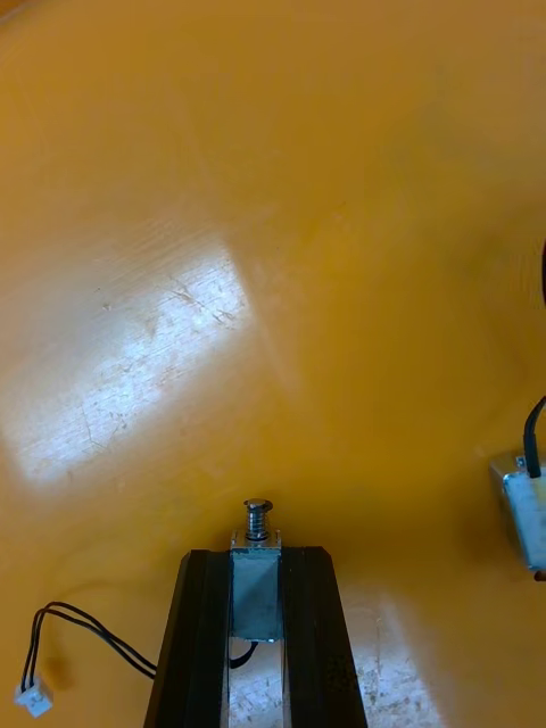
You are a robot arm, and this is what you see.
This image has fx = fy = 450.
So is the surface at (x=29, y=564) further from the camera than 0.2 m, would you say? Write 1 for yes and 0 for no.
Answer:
0
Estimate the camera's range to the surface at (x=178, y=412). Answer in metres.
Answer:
Approx. 0.101 m.
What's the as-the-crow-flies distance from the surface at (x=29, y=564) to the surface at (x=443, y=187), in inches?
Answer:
Approx. 5.0 in.
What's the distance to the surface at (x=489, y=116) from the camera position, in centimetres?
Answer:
Approx. 8.9 cm.
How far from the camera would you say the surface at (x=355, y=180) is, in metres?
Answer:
Approx. 0.093 m.
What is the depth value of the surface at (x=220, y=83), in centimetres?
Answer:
Approx. 9.4 cm.
